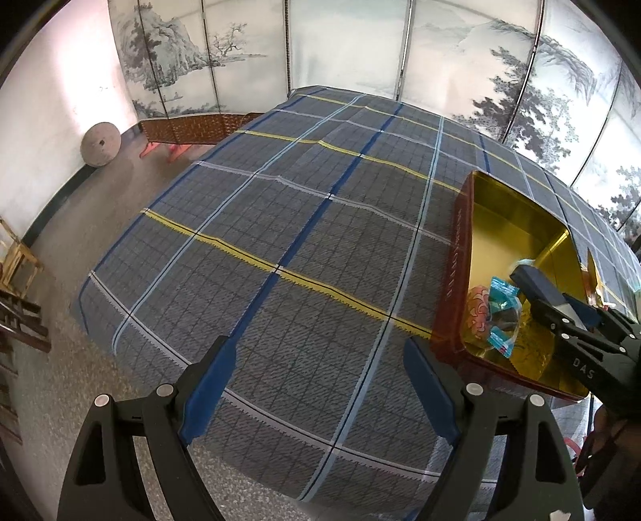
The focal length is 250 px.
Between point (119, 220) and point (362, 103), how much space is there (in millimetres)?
1550

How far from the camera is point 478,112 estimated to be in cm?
68.7

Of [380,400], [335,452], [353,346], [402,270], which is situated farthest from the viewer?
[402,270]

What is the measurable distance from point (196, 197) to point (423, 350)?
28.8cm

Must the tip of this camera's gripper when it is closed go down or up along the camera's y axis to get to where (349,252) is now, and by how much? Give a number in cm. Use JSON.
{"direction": "up", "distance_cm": 5.3}

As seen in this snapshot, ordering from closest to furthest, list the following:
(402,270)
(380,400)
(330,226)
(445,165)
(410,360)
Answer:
1. (410,360)
2. (380,400)
3. (402,270)
4. (330,226)
5. (445,165)

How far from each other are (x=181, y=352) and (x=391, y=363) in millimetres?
163

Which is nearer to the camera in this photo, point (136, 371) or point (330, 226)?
point (136, 371)

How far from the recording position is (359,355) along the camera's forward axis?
17.4 centimetres

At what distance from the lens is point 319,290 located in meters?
0.201

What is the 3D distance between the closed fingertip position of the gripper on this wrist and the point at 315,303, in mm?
65

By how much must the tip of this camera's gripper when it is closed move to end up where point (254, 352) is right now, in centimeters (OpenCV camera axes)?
(-4.8, 2.4, 4.1)

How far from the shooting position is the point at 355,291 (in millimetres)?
202

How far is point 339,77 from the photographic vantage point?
82.0 cm

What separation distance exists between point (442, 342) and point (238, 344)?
0.148 metres

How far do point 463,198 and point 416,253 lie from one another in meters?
0.091

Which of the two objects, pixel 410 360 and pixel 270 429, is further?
pixel 270 429

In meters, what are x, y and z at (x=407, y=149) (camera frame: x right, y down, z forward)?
(0.140, -0.196, 0.340)

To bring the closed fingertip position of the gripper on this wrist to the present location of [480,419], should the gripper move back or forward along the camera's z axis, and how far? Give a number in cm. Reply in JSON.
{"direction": "back", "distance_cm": 7.9}

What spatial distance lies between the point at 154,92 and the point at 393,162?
180.3 cm

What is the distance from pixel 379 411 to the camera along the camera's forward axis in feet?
0.494

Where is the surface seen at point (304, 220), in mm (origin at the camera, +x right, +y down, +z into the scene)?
(-15, -52, 245)

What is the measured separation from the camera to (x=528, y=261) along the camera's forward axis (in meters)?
0.181

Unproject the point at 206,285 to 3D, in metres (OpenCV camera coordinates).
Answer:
(-0.099, 0.012, 0.201)

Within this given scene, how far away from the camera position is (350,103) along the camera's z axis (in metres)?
0.451

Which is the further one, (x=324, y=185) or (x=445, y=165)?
(x=445, y=165)

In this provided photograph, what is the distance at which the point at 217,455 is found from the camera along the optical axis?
126mm
